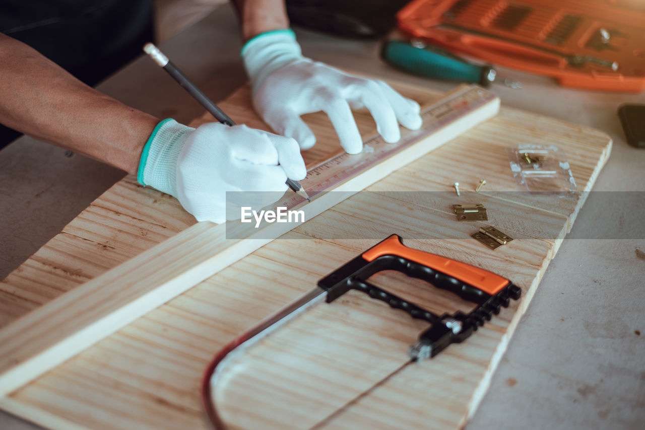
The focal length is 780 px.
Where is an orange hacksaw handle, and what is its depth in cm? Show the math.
Position in the image: (440, 264)
Opposite edges: (369, 248), (507, 285)
Apparent span = sqrt((507 - 369)^2 + (285 - 248)^2) = 143 px
True span: about 11.3 cm
Distance from the camera = focal length * true span / apparent span = 780 * 11.3 / 143 = 61.6 cm
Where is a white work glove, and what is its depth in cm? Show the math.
Position in the image: (318, 93)
Opposite edges: (244, 64), (416, 129)
Apparent span = sqrt((416 - 244)^2 + (129 - 64)^2) = 184 px
True span: about 18.5 cm
Distance from the camera = focal length * true span / apparent span = 780 * 18.5 / 184 = 78.4 cm
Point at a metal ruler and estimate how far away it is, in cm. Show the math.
Position in the image: (384, 149)
Opposite edges: (278, 205), (487, 91)
Apparent span = sqrt((487 - 278)^2 + (205 - 91)^2) = 238 px
True span: about 22.9 cm
Distance from the camera = focal length * true span / apparent span = 780 * 22.9 / 238 = 75.1 cm
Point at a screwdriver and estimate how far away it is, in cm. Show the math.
Position in the image: (439, 64)
Opposite edges: (382, 48), (521, 85)
Apparent span = sqrt((521 - 382)^2 + (85 - 48)^2) = 144 px
True span: about 16.9 cm
Distance from the camera = focal length * true span / apparent span = 780 * 16.9 / 144 = 91.5 cm
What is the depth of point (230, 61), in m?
0.976
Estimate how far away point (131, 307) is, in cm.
59.4
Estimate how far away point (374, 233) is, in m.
0.676
